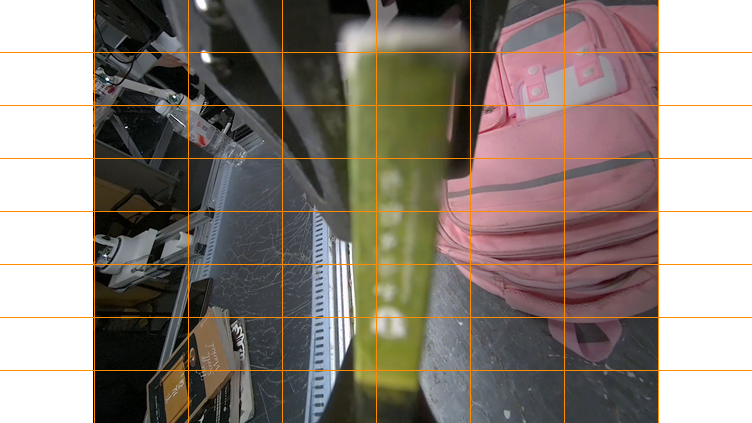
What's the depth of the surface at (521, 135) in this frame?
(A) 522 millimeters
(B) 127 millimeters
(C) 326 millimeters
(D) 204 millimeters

C

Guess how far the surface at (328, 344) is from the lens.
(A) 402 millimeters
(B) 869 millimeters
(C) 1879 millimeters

A

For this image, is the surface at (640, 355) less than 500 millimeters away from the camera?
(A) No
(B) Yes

B

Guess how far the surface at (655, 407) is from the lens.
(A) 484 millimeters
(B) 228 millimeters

B

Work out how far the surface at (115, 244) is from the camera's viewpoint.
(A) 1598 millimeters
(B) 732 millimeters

B

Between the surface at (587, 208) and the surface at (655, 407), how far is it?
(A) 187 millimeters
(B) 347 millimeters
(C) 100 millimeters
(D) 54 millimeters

A

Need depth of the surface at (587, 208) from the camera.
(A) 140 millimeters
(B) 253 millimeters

B

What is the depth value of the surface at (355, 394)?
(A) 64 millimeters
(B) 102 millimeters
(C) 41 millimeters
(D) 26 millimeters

A

